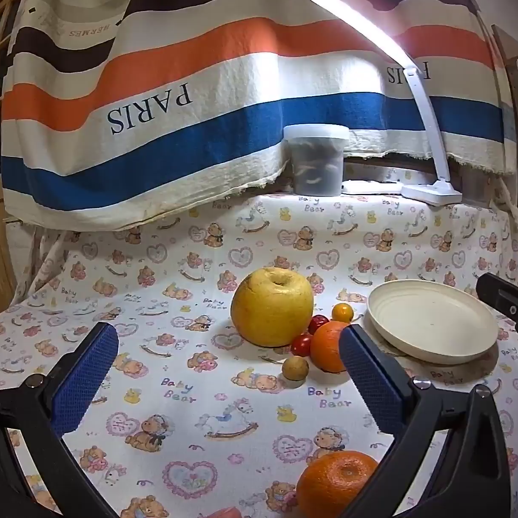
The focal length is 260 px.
breadth of the large yellow apple at x=271, y=309 - 8.3 centimeters
distance camera to the striped towel at x=153, y=86 - 30.6 centimeters
